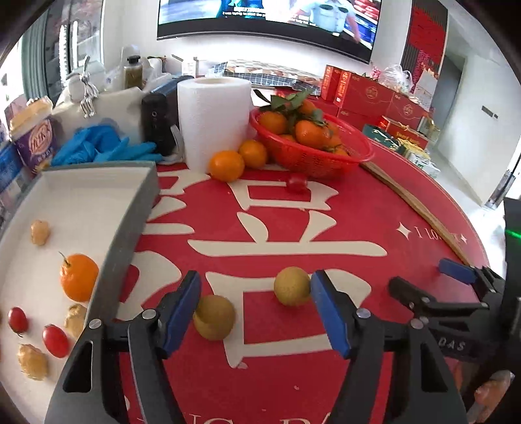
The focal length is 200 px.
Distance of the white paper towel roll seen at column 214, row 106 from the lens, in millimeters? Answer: The depth is 165 millimeters.
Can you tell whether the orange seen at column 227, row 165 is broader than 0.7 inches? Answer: Yes
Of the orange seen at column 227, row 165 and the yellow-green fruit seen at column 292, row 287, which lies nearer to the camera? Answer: The nearer one is the yellow-green fruit.
